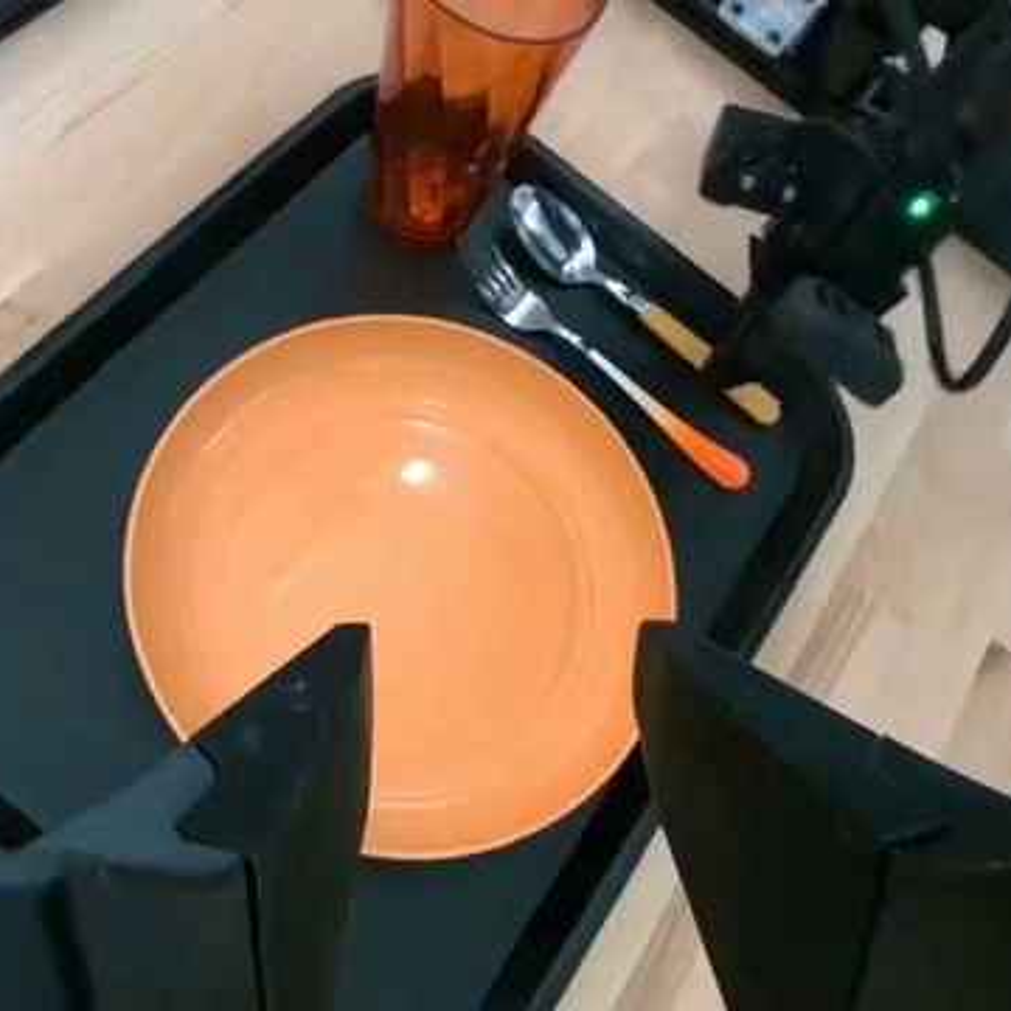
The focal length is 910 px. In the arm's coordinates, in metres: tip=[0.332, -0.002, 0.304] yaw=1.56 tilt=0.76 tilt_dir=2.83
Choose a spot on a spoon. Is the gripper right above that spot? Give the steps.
Spoon: at (585, 265)
Going straight down, the gripper lands at: (264, 815)
Offset right in the picture ≈ 0.158 m
Offset up in the picture ≈ 0.296 m
Picture right, in the arm's axes = (cos(yaw), sin(yaw)) = (cos(1.56), sin(1.56)) = (0.011, 1.000)
Picture up, in the arm's axes = (-sin(yaw), cos(yaw)) = (-1.000, 0.011)
Move = offset right * picture right + offset up * picture up = 0.158 * (0.011, 1.000) + 0.296 * (-1.000, 0.011) = (-0.294, 0.161) m
Goal = tip + move = (0.332, -0.002) + (-0.294, 0.161) = (0.038, 0.159) m
Length of the move = sqrt((-0.294)^2 + 0.161^2) = 0.335 m
Lined up (within 0.02 m)? 0.335 >= 0.02, so no
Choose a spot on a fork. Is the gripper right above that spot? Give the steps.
Fork: at (608, 358)
Going straight down, the gripper lands at: (264, 815)
Offset right in the picture ≈ 0.171 m
Offset up in the picture ≈ 0.243 m
Picture right, in the arm's axes = (cos(yaw), sin(yaw)) = (cos(1.56), sin(1.56)) = (0.011, 1.000)
Picture up, in the arm's axes = (-sin(yaw), cos(yaw)) = (-1.000, 0.011)
Move = offset right * picture right + offset up * picture up = 0.171 * (0.011, 1.000) + 0.243 * (-1.000, 0.011) = (-0.241, 0.174) m
Goal = tip + move = (0.332, -0.002) + (-0.241, 0.174) = (0.091, 0.172) m
Length of the move = sqrt((-0.241)^2 + 0.174^2) = 0.297 m
Lined up (within 0.02 m)? 0.297 >= 0.02, so no
